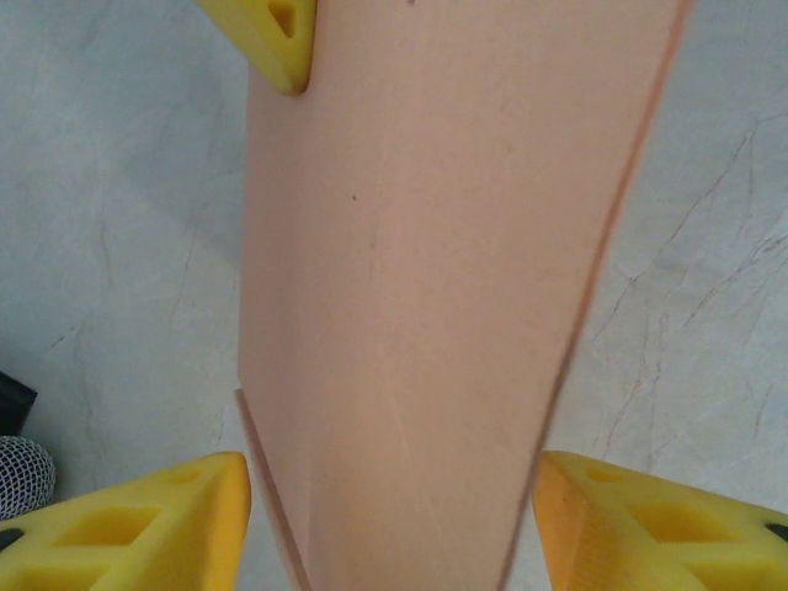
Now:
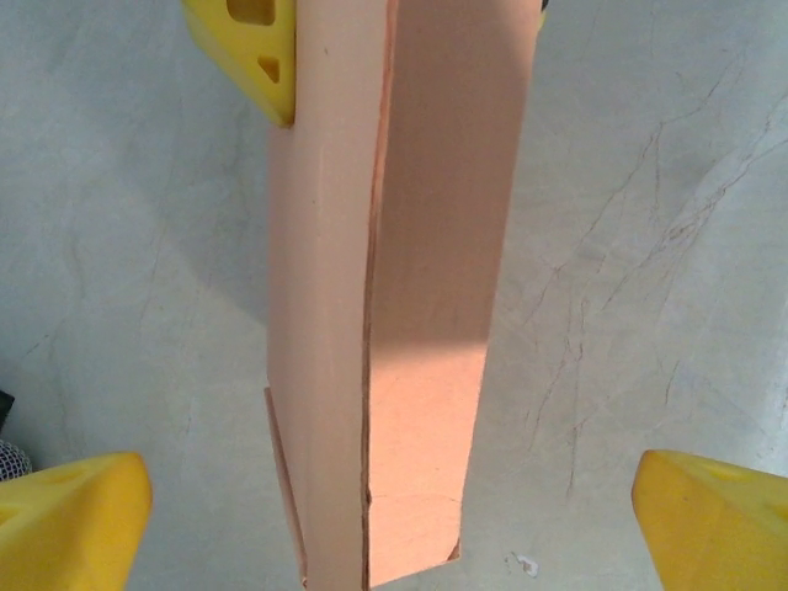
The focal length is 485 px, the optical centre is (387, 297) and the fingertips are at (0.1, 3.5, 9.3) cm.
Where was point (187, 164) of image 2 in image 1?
[225, 151]
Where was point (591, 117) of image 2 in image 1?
[675, 113]
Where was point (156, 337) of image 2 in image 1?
[189, 335]
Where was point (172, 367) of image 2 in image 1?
[206, 367]
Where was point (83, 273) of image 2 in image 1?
[111, 264]
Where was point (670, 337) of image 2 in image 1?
[762, 360]
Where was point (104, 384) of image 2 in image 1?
[131, 383]
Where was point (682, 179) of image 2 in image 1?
[780, 184]
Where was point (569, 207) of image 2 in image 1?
[648, 212]
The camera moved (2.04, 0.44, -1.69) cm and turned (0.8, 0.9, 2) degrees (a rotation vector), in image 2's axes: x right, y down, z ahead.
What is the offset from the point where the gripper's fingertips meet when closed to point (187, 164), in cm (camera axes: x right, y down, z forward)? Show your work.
Match in image 1: (225, 151)
Lens distortion: small
Without the rotation = (225, 151) rotated by (-0.8, -0.9, -2) degrees = (212, 163)
Shift in x = 212 - 187 = 25 px
Pixels from centre = 212 - 387 = -175 px
Depth = (focal length * move right - pixels from centre * move ahead) / shift = (485 * 2.04 - (-175) * (-1.69)) / 25 = (989.4 - 295.75) / 25 = 693.65 / 25 = 27.7 cm
Right of the camera = (x - centre x) * depth / focal length = (187 - 387) * 27.7 / 485 = -11.4 cm
Down from the camera = (y - centre y) * depth / focal length = (164 - 297) * 27.7 / 485 = -7.6 cm
Offset = (right, down, depth) - fingertips = (-11.4, -7.6, 27.7) - (0.1, 3.5, 9.3) = (-11.5, -11.1, 18.4) cm
Between the fingers? no
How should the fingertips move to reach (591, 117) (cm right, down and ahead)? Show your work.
Match in image 1: (675, 113)
Lens distortion: small
Without the rotation = (675, 113) rotated by (-0.8, -0.9, -2) degrees = (657, 113)
Shift in x = 657 - 591 = 66 px
Pixels from centre = 657 - 387 = 270 px
Depth = (focal length * move right - pixels from centre * move ahead) / shift = (485 * 2.04 - 270 * (-1.69)) / 66 = (989.4 - (-456.3)) / 66 = 1445.7 / 66 = 21.9 cm
Right of the camera ≈ 9.3 cm
Down from the camera ≈ -8.2 cm
Offset = (right, down, depth) - fingertips = (9.3, -8.2, 21.9) - (0.1, 3.5, 9.3) = (9.2, -11.7, 12.6) cm
Between the fingers? no
